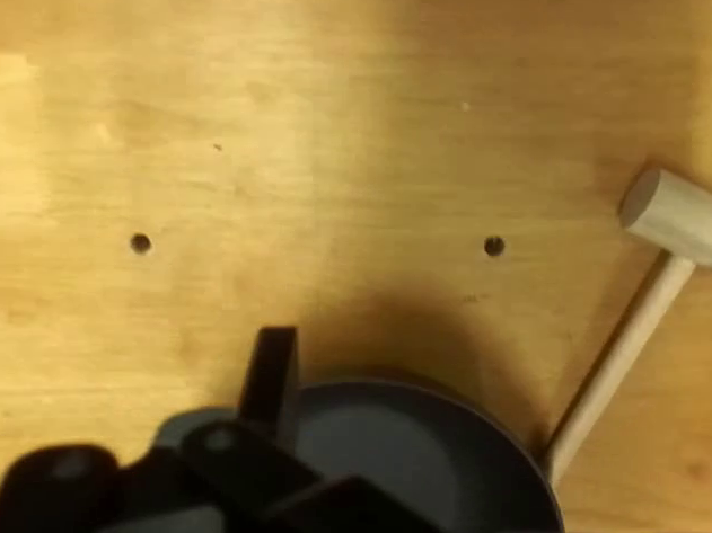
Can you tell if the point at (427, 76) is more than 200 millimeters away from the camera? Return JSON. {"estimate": true}
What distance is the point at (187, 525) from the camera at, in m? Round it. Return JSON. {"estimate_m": 0.11}
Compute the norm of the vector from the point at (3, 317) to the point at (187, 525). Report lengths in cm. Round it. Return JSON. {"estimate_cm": 31}
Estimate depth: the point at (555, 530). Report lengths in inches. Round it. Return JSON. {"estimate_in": 13}
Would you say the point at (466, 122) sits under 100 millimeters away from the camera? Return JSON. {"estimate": false}
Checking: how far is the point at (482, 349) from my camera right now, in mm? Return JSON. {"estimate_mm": 385}
